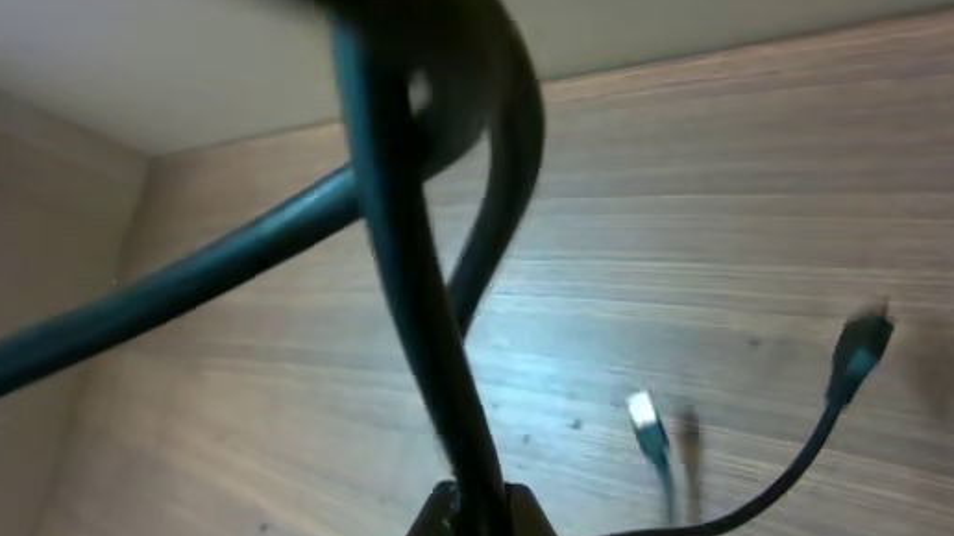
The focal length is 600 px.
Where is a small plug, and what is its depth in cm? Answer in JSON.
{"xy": [868, 329], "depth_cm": 28.9}
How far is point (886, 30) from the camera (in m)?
0.321
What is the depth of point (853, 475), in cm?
28.0
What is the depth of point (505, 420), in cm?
40.1
